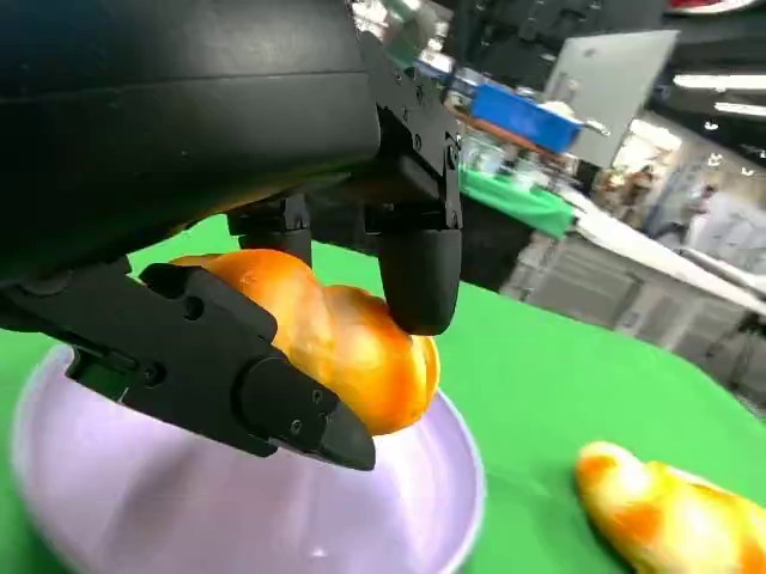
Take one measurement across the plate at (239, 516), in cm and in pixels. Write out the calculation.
True size ≈ 17.5 cm
Edges: (12, 452), (482, 512)
Size in pixels = √((482 - 12)² + (512 - 452)²) = 474 px
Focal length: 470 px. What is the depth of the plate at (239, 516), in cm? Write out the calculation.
Distance from the camera = focal length · true size / size in pixels = 470 · 17.5 / 474 = 17.4 cm
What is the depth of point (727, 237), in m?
4.545
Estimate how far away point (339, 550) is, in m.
0.188
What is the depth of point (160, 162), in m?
0.060
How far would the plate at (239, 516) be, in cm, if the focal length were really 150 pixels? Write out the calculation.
Distance from the camera = focal length · true size / size in pixels = 150 · 17.5 / 474 = 5.5 cm
